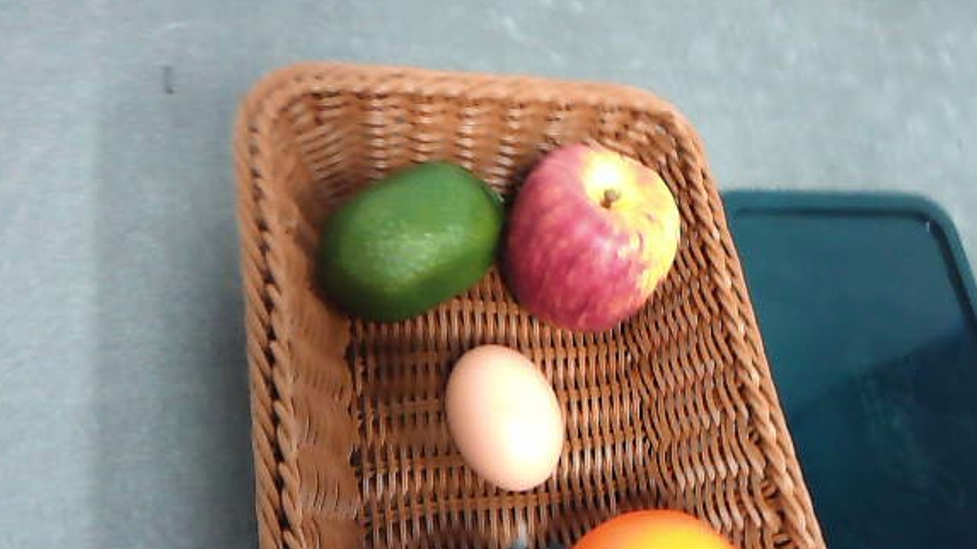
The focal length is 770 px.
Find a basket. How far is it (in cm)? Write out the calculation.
Position in the image: (374, 510)
Opposite edges: (253, 440), (779, 410)
Apparent size = √((779 - 253)² + (440 - 410)²) = 527 px
True size ≈ 19.7 cm
Depth = focal length × true size / apparent size = 770 × 19.7 / 527 = 28.8 cm
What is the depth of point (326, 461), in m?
0.28
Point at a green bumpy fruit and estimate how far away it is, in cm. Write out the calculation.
Position in the image: (411, 239)
Opposite edges: (324, 287), (499, 195)
Apparent size = √((499 - 324)² + (287 - 195)²) = 198 px
True size ≈ 8.1 cm
Depth = focal length × true size / apparent size = 770 × 8.1 / 198 = 31.5 cm
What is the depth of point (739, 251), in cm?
41.4
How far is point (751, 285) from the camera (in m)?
0.41
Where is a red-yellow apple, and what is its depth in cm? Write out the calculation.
Position in the image: (594, 222)
Opposite edges: (562, 326), (620, 153)
Apparent size = √((620 - 562)² + (326 - 153)²) = 182 px
True size ≈ 7.6 cm
Depth = focal length × true size / apparent size = 770 × 7.6 / 182 = 32.2 cm
